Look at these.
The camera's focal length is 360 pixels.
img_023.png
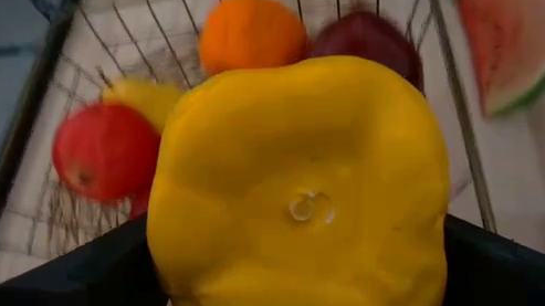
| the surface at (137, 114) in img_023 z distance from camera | 265 millimeters |
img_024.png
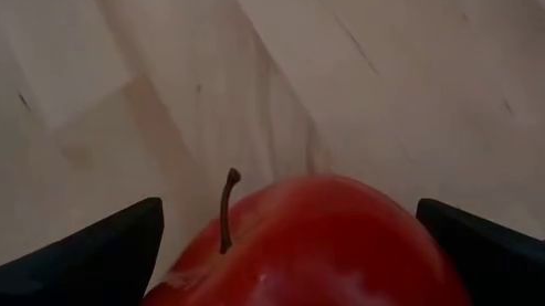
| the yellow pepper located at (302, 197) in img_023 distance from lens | 77 millimeters |
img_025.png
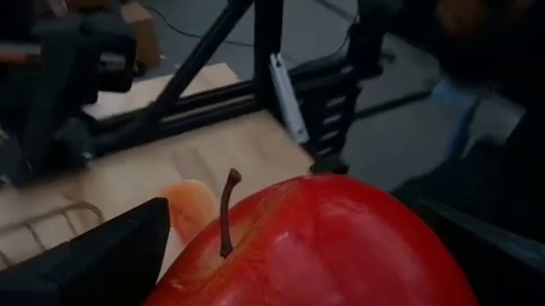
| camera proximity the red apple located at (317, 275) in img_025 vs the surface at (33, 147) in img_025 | the red apple located at (317, 275) in img_025 |
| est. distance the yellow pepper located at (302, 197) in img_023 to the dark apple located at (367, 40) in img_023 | 160 millimeters |
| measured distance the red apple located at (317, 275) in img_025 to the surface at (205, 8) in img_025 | 3311 millimeters |
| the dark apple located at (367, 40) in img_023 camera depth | 209 millimeters |
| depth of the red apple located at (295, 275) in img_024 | 62 millimeters |
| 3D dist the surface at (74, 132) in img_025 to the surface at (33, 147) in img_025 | 385 millimeters |
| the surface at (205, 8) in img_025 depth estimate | 3065 millimeters |
